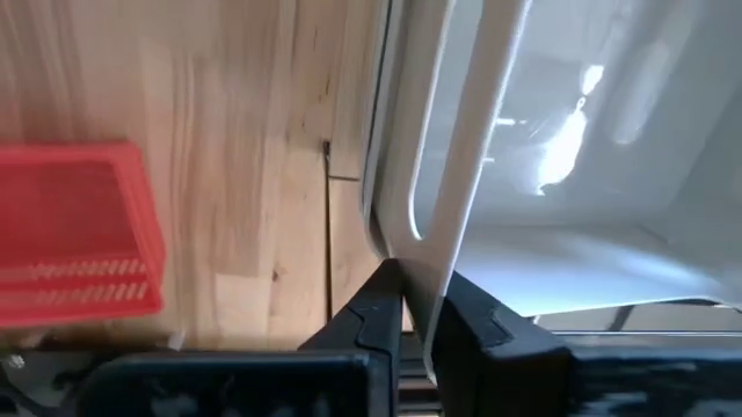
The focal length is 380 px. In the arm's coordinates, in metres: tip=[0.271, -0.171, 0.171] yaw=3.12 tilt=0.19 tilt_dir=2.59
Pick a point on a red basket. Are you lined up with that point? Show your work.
Red basket: at (81, 238)
Where the gripper would land: (351, 126)
Gap right in the image ≈ -0.200 m
Gap up in the image ≈ -0.073 m
Image right, in the arm's axes = (cos(yaw), sin(yaw)) = (cos(3.12), sin(3.12)) = (-1.000, 0.022)
Image up, in the arm's axes = (-sin(yaw), cos(yaw)) = (-0.022, -1.000)
Move = gap right * image right + gap up * image up = -0.200 * (-1.000, 0.022) + (-0.073) * (-0.022, -1.000) = (0.202, 0.069) m
Goal = tip + move = (0.271, -0.171) + (0.202, 0.069) = (0.473, -0.102) m
Distance to move = sqrt(0.202^2 + 0.069^2) = 0.213 m
Lined up (within 0.02 m)? 0.213 >= 0.02, so no
